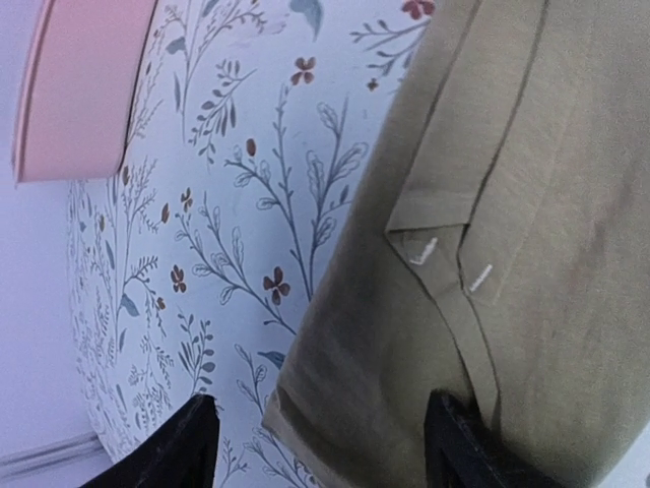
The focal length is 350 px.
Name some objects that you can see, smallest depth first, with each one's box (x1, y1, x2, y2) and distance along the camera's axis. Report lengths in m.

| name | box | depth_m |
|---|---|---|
| olive green cloth garment | [264, 0, 650, 488] | 0.076 |
| white floral tablecloth | [68, 0, 434, 487] | 0.137 |
| pink box | [12, 0, 156, 182] | 0.173 |

